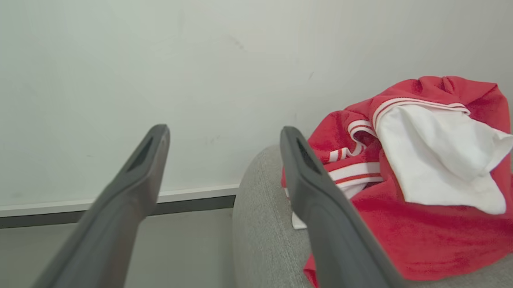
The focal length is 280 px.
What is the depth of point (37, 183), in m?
0.66
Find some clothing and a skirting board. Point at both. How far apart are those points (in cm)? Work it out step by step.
Clothing: pixel (436, 118), depth ≈ 22.5 cm
Skirting board: pixel (217, 191), depth ≈ 70.9 cm
Difference in the image plane ≈ 26.8 cm
Depth difference = 70.9 − 22.5 = 48.4 cm
Total distance = √(difference in the image plane² + depth difference²) = √(26.8² + 48.4²) = 55.3 cm
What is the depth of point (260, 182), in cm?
35.7
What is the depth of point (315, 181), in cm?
8.1
